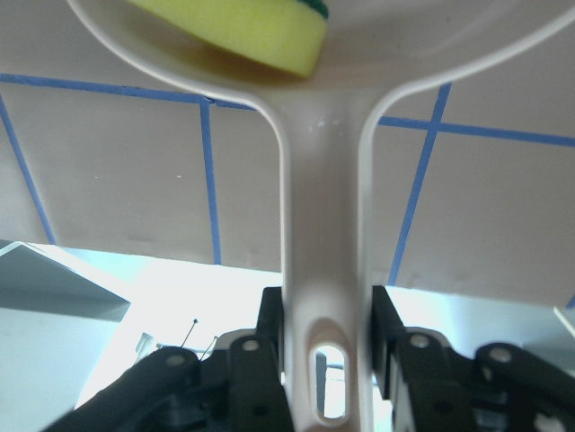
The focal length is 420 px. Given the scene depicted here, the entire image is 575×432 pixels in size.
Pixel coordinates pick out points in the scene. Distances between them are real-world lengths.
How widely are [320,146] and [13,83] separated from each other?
460 millimetres

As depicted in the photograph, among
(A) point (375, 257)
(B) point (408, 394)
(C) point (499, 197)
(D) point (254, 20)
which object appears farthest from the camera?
(A) point (375, 257)

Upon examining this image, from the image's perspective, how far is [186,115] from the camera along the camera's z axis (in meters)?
0.445

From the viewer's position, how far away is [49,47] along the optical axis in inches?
16.93

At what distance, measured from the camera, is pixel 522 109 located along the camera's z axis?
396mm

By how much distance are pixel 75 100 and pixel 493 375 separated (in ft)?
1.584

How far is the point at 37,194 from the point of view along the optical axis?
0.526m

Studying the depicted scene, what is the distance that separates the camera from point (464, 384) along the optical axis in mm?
104

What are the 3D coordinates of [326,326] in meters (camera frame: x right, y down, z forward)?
(0.011, 0.037, 0.140)

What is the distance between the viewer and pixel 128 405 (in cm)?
8.6

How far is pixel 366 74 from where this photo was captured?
153mm

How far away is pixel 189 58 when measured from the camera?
157mm

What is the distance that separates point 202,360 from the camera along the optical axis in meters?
0.108

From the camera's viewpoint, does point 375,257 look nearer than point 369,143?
No

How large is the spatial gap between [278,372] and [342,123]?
0.263 feet

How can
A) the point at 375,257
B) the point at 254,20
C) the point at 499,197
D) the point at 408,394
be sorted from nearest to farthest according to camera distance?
the point at 408,394, the point at 254,20, the point at 499,197, the point at 375,257

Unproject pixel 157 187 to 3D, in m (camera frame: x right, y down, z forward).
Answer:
(-0.162, -0.031, 0.496)

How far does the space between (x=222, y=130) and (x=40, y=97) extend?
0.671 ft

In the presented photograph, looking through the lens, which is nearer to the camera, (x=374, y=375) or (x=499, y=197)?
(x=374, y=375)

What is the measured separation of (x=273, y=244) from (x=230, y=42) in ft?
1.262

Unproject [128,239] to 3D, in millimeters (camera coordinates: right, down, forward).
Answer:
(-214, 33, 543)

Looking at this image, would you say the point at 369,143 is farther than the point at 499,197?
No

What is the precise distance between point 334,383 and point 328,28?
142 mm
